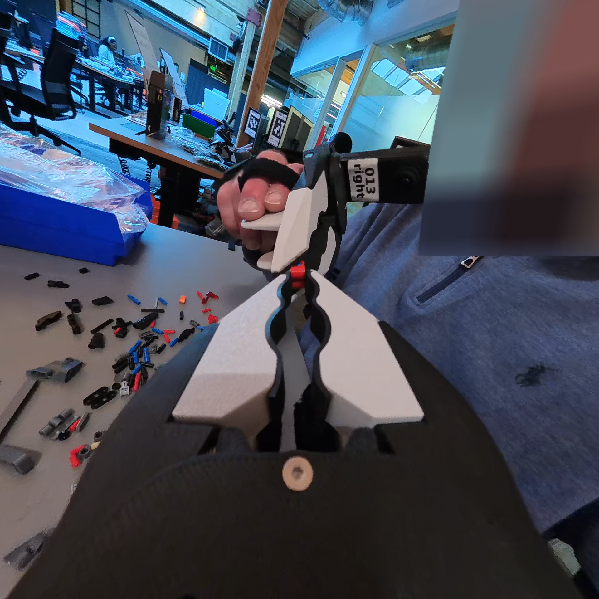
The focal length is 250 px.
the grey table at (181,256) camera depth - 550 mm
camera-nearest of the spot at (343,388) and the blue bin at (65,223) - the spot at (343,388)
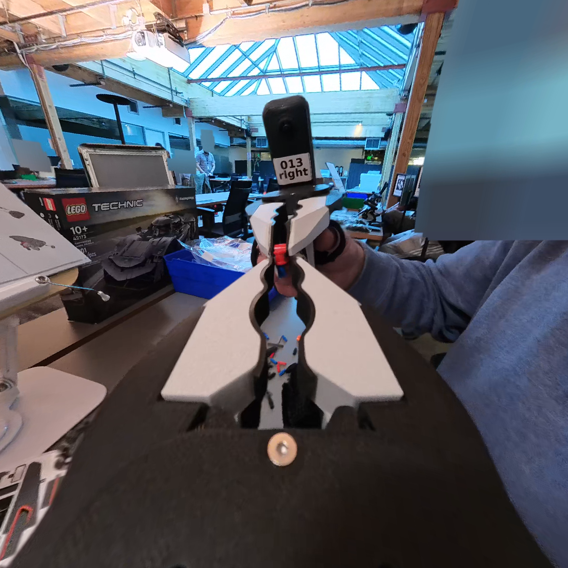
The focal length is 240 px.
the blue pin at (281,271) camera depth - 157 mm
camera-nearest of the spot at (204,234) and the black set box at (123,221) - the black set box at (123,221)
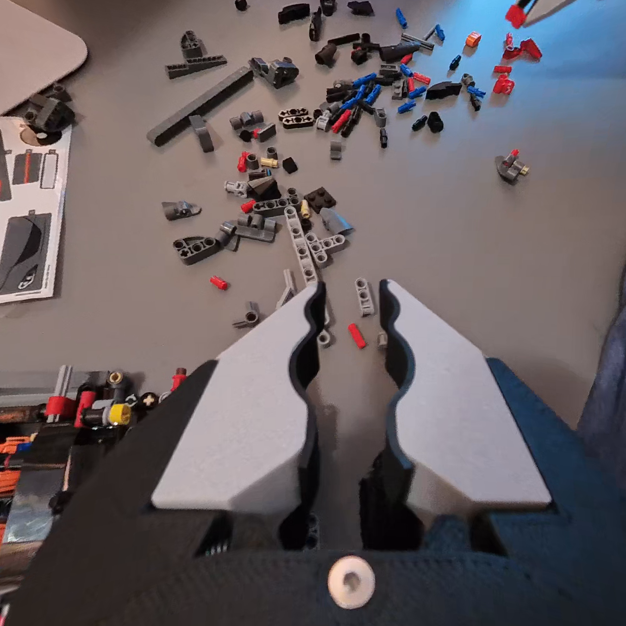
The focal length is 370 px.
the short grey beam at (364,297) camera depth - 227 mm
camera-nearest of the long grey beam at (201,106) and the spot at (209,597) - the spot at (209,597)
